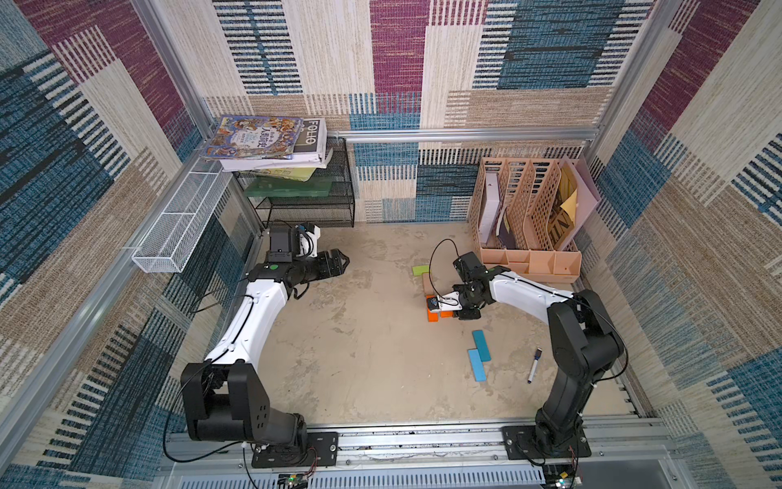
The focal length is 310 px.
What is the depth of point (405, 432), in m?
0.782
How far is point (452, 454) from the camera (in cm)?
74.3
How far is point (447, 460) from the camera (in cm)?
74.0
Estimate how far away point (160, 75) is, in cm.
76.2
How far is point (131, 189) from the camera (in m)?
0.671
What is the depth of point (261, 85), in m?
0.846
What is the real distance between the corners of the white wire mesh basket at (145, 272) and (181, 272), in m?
0.074
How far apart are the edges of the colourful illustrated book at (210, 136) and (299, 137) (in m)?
0.237
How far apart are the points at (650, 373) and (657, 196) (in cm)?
46.3
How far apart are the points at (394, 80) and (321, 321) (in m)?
0.736
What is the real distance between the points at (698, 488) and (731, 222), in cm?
60.3
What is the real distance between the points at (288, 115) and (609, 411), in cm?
122.5
